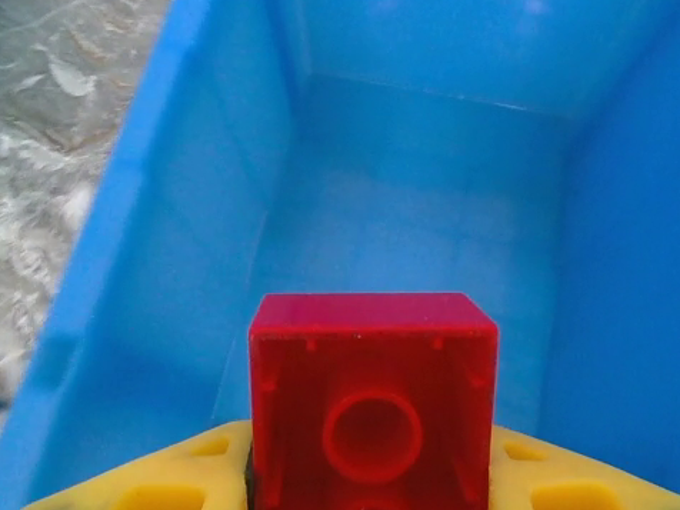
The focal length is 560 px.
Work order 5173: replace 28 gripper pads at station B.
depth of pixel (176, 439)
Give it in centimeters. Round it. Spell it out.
eighteen centimetres
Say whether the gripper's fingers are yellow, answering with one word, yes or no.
Yes
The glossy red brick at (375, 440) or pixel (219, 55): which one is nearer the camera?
the glossy red brick at (375, 440)
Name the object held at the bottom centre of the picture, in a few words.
A red toy brick
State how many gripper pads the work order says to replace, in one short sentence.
The work order says to replace 28 gripper pads.
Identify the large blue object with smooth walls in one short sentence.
It is a blue plastic bin.
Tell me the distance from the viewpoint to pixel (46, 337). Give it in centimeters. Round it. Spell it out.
twelve centimetres
